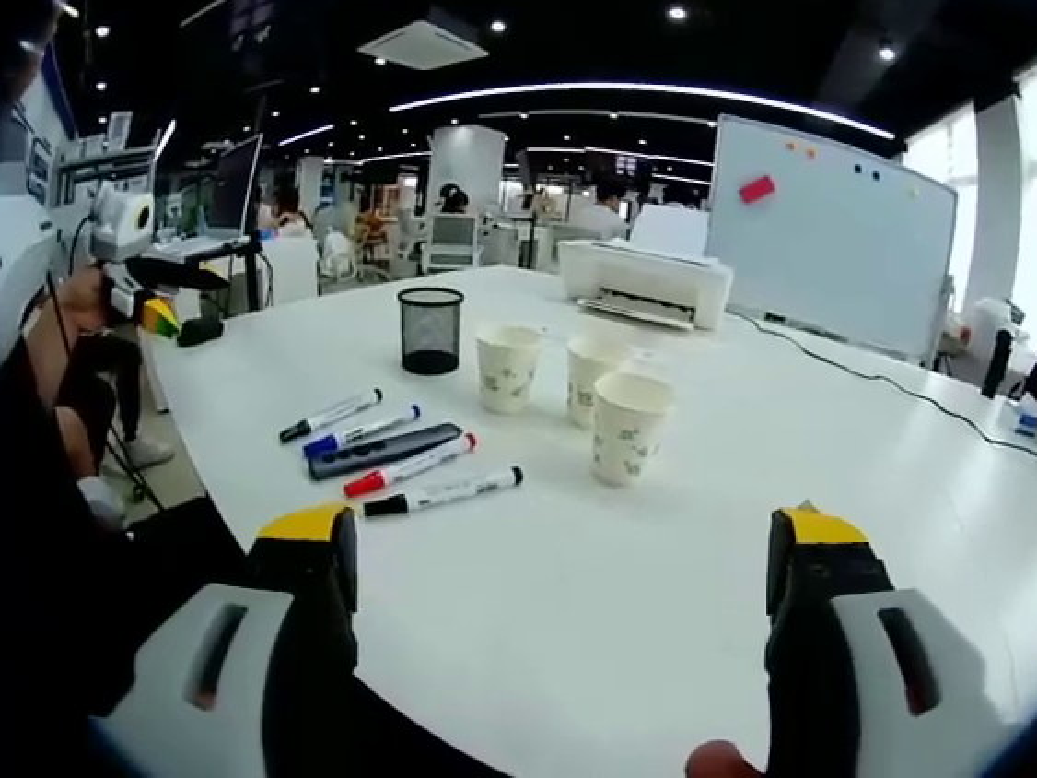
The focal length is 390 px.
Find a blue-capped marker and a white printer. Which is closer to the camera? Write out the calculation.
Blue-capped marker: at (345, 437), depth ≈ 31.4 cm
White printer: at (610, 275), depth ≈ 93.5 cm
Comparison: 31.4 < 93.5
Answer: blue-capped marker
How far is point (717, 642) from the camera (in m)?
0.169
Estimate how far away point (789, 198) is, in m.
0.975
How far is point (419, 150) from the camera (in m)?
4.680
